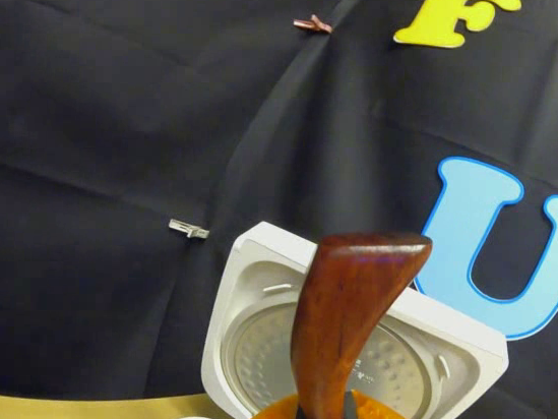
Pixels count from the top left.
1. For pixel 399,90 and pixel 553,265, how much farther from the camera is the first, in cm?
Around 23.9cm
2. Depth reading at pixel 114,73, in cm?
Around 67.6cm
3. Estimate the distance between the camera and pixel 307,146. Answer in cm.
Around 65.1cm
4. Estimate the distance between the camera and pixel 534,358. Answer in cm.
Around 34.1cm
5. I want to know how far pixel 511,123 is from the camera. Answer in cm.
Around 47.5cm
6. What's the range from the camera to pixel 436,155, in cm?
Around 55.5cm
7. Next, the distance between pixel 399,90 and pixel 307,146. Answer in cm.
Around 24.0cm
